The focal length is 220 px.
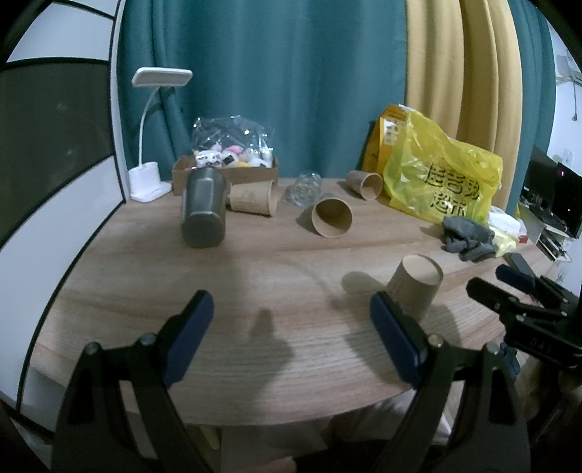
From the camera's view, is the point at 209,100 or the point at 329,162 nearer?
the point at 209,100

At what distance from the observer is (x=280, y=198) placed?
0.514m

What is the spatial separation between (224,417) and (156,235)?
32.4cm

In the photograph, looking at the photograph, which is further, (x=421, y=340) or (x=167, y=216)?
(x=167, y=216)

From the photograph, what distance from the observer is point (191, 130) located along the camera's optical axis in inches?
19.58

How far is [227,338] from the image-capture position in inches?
8.41

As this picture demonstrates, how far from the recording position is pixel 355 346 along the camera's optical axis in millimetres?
216

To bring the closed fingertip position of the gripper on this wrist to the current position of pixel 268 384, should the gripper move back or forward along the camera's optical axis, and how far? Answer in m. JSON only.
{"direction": "forward", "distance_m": 0.045}

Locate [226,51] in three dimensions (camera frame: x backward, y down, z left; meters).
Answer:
(-0.394, -0.457, 0.157)

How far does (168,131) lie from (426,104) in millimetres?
796

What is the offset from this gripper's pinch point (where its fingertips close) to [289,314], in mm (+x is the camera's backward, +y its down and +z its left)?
(-119, 56, 1)

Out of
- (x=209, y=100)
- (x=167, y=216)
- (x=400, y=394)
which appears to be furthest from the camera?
(x=209, y=100)

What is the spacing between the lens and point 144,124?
0.426 meters

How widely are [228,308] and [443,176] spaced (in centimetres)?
55.2

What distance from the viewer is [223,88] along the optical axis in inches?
17.96

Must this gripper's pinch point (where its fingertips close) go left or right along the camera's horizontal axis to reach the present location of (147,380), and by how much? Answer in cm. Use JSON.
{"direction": "left", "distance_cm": 4.6}

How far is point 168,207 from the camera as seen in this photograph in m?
0.442

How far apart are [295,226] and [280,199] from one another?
11.6 centimetres

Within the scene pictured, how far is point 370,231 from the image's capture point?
419 mm

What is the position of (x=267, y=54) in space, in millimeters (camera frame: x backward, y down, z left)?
(-428, -466, 58)

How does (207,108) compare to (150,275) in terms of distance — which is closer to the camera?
(150,275)

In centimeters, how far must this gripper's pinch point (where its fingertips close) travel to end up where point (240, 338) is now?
12.4

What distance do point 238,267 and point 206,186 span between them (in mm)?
150

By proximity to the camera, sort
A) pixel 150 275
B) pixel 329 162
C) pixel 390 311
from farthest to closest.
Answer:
pixel 329 162, pixel 150 275, pixel 390 311

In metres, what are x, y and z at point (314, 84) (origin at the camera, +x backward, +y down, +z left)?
(-0.507, -0.414, -0.065)

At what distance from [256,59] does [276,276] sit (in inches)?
20.60

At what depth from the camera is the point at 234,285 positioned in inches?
11.02
